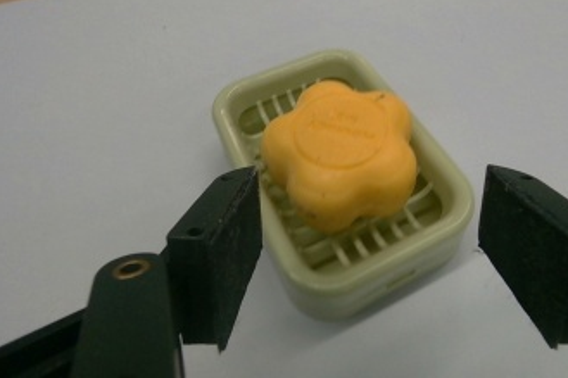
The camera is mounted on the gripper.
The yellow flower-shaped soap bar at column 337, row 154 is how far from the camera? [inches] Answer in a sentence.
The yellow flower-shaped soap bar at column 337, row 154 is at a depth of 5.5 inches.
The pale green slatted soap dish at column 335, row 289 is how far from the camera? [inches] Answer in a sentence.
The pale green slatted soap dish at column 335, row 289 is at a depth of 5.3 inches.
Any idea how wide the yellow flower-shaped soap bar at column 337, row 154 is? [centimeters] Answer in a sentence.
The yellow flower-shaped soap bar at column 337, row 154 has a width of 6.0 centimeters.
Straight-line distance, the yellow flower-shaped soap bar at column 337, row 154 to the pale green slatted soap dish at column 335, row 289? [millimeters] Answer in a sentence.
As the crow flies, the yellow flower-shaped soap bar at column 337, row 154 to the pale green slatted soap dish at column 335, row 289 is 49 millimeters.
